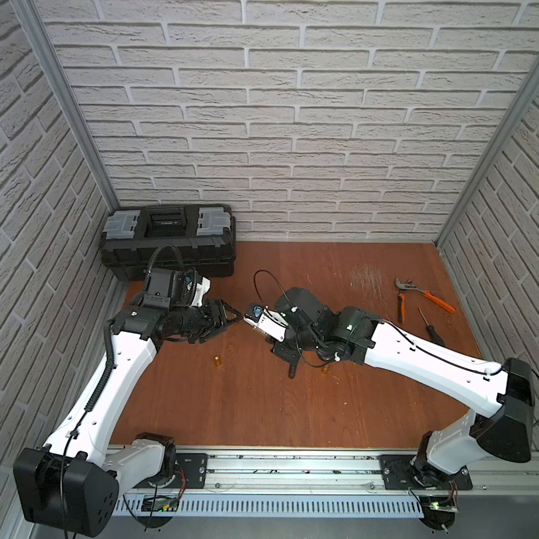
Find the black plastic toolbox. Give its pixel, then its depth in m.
(150, 241), 0.990 m
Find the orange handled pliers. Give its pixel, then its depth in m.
(407, 286), 1.087 m
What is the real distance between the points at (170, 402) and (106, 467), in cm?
37.6
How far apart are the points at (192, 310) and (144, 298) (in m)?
0.102
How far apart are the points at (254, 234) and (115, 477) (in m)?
0.914
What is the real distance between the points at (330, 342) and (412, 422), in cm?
49.1
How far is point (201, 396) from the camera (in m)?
0.870
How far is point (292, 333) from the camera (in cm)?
62.3
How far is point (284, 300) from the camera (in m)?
0.570
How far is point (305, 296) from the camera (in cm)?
54.3
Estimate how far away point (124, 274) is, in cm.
106.4
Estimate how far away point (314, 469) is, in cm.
77.2
